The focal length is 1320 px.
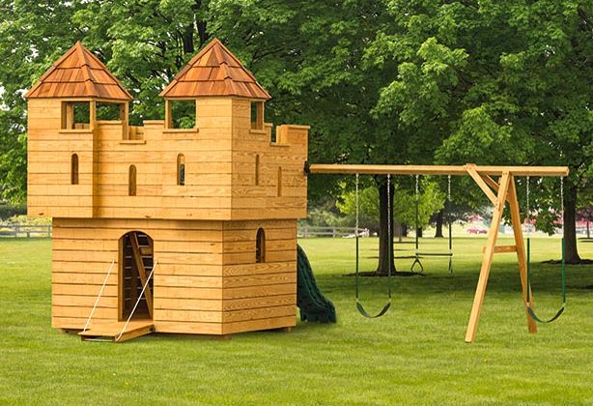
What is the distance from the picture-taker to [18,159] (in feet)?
104

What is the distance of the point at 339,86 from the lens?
31.9 meters

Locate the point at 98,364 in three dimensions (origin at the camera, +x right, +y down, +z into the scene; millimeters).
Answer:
(-2700, 2201, 18016)

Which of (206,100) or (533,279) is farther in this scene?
(533,279)

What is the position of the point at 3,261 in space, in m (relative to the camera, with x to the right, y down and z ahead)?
(-10.51, 2.09, 47.47)

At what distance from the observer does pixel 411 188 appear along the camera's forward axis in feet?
126

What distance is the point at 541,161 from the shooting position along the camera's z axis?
30.5 m

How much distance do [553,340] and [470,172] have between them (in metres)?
3.01

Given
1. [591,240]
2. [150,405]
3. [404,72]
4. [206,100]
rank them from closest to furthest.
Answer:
1. [150,405]
2. [206,100]
3. [404,72]
4. [591,240]

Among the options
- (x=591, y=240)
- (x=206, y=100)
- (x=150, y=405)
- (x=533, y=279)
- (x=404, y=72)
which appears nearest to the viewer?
(x=150, y=405)

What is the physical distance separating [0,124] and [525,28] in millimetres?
13165

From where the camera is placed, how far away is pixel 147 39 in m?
30.4

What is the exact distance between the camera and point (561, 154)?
101 feet

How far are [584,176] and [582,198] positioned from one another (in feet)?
57.6

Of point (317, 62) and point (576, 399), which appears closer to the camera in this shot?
point (576, 399)

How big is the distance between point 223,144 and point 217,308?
2.59 m

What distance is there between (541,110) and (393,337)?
11280mm

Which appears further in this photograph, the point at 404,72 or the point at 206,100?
the point at 404,72

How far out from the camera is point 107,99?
880 inches

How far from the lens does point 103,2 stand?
107ft

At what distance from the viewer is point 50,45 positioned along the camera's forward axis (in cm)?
3247

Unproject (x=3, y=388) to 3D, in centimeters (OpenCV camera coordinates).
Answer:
(-355, 224, 1603)

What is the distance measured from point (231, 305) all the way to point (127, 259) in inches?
117
